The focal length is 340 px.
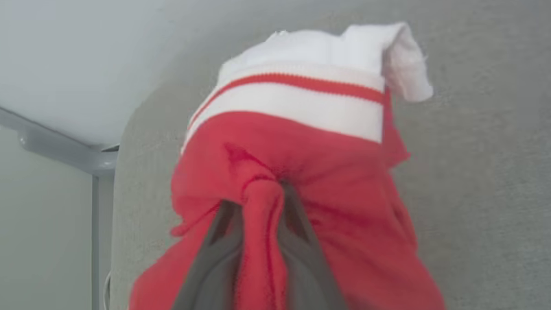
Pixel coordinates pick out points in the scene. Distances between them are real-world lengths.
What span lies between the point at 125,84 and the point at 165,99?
0.854ft

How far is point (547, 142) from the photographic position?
20.3 centimetres

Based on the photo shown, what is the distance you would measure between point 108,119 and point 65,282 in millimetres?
316

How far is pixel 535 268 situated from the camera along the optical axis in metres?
0.18

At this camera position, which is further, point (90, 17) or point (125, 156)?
point (90, 17)

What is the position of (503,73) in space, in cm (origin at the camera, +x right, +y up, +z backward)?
(15.6, 5.6, -22.8)

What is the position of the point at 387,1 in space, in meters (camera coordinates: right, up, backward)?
(0.096, 0.132, -0.291)

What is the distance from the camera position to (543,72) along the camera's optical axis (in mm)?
219

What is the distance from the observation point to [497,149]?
21.1 centimetres

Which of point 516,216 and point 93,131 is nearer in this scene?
point 516,216

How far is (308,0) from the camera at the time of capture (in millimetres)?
444

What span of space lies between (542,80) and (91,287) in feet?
2.52

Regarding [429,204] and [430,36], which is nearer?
[429,204]

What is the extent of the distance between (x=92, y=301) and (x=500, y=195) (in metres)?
0.73

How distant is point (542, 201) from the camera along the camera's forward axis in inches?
7.56

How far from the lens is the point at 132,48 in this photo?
1.608 ft

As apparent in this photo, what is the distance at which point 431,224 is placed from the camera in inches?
8.17
